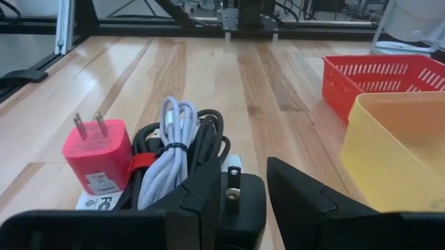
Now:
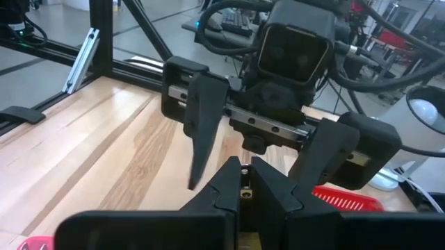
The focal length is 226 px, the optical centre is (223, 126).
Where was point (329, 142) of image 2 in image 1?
out of view
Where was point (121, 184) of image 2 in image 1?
[151, 107]
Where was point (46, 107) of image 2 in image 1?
[46, 67]
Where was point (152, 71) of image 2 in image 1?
[143, 20]
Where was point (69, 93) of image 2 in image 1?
[63, 54]
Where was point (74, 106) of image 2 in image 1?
[72, 63]
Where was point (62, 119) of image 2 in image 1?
[66, 74]
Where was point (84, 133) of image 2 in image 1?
[94, 79]
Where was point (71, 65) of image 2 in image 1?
[54, 31]
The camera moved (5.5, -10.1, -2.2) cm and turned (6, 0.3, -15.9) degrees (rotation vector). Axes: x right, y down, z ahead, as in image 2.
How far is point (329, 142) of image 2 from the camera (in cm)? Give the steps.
Match in image 1: out of view, so can't triangulate
Depth ≈ 15.3 cm
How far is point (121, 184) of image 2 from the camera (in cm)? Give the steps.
Match in image 1: (151, 107)
Lens distortion: small
Without the rotation = (151, 107) rotated by (-6, -0.3, 15.9) degrees = (155, 111)
Shift in y = 111 − 184 = -73 px
Pixels from centre = 111 − 126 = -15 px
Depth = (focal length × move down − pixels from centre × move ahead) / shift = (226 × (-10.1) − (-15) × (-2.2)) / (-73) = (-2282.6 − 33) / (-73) = -2315.6 / (-73) = 31.7 cm
